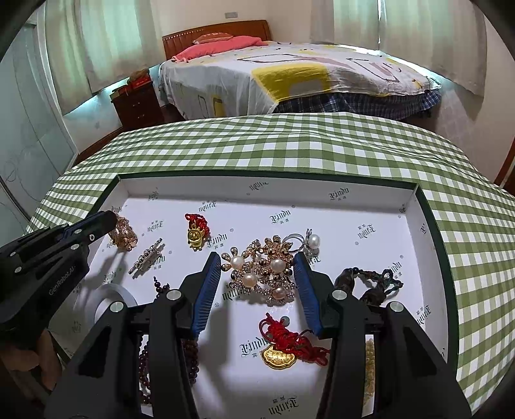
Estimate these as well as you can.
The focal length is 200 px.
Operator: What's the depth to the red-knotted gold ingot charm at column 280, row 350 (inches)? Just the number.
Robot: 3.9
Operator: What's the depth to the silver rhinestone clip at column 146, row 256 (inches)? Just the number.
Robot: 6.0
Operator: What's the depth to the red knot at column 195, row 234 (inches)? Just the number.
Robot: 6.3
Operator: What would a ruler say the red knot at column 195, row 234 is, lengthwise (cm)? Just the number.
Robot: 3.2
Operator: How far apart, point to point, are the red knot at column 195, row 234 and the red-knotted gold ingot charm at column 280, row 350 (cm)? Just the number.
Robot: 11.2
